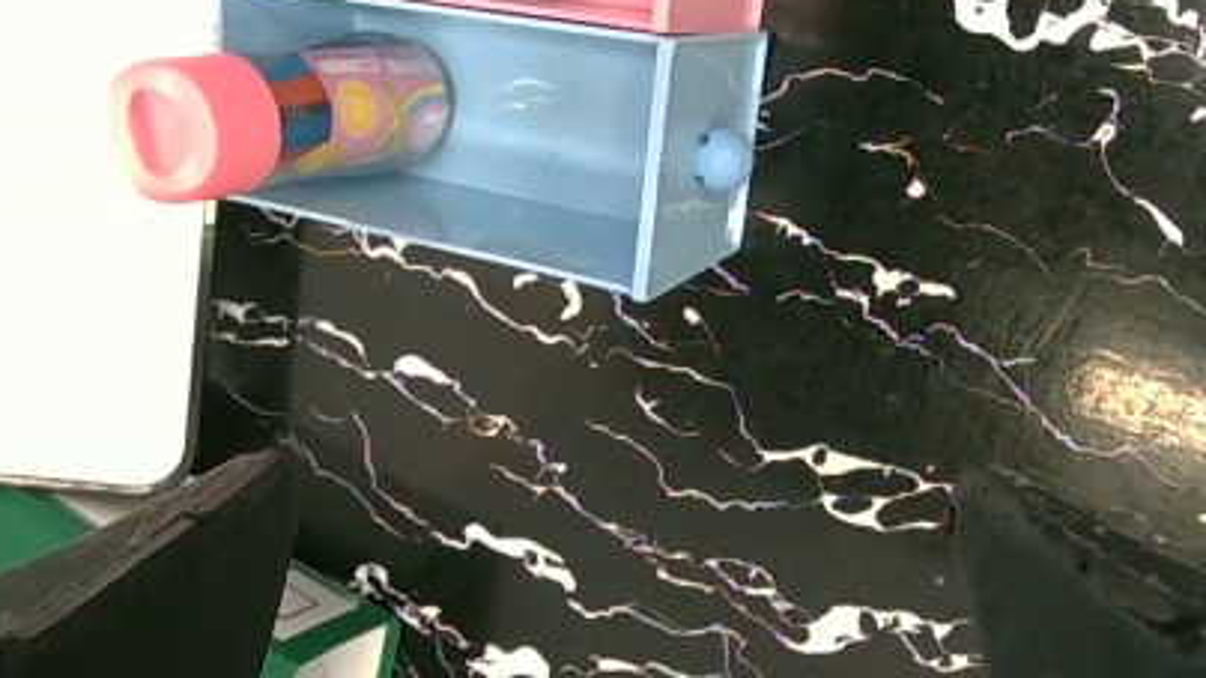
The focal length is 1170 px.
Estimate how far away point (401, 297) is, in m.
0.46
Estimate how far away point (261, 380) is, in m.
0.51
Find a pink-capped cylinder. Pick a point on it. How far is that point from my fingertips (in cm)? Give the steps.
Where the fingertips would meet: at (622, 481), depth ≈ 14.9 cm
Pink-capped cylinder: at (210, 126), depth ≈ 32.4 cm
Ahead = object depth - fingertip depth = 32.4 - 14.9 = 17.5 cm
Right of the fingertips ≈ -11.7 cm
Down from the fingertips ≈ -7.6 cm
Straight-line distance = sqrt(ahead^2 + right^2 + down^2) = sqrt(17.5^2 + (-11.7)^2 + (-7.6)^2) = 22.4 cm
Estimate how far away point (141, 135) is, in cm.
32.5
